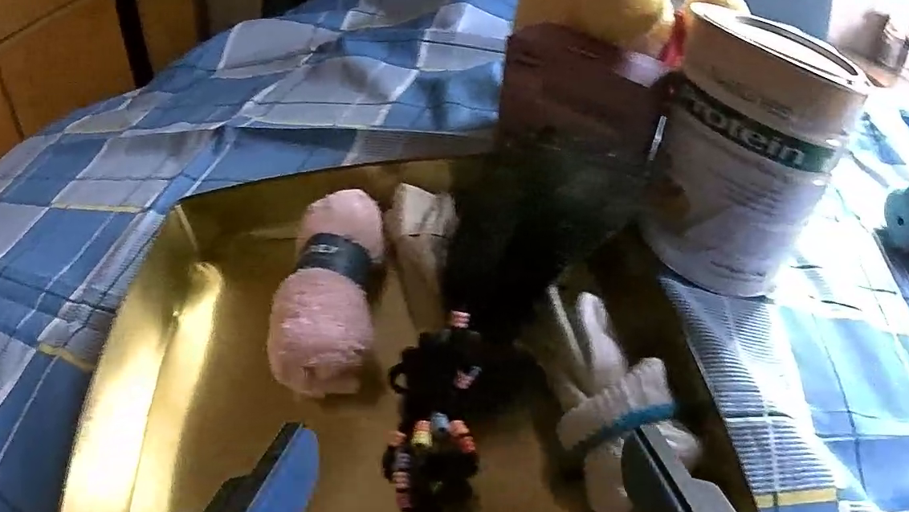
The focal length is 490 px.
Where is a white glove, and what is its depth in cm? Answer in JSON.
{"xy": [604, 396], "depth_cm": 19.0}
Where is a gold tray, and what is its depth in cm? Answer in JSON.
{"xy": [185, 403], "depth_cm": 23.8}
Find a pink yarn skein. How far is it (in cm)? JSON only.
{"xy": [319, 328], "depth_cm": 22.4}
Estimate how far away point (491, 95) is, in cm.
47.8
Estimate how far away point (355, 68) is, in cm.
53.3
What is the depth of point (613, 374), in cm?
20.3
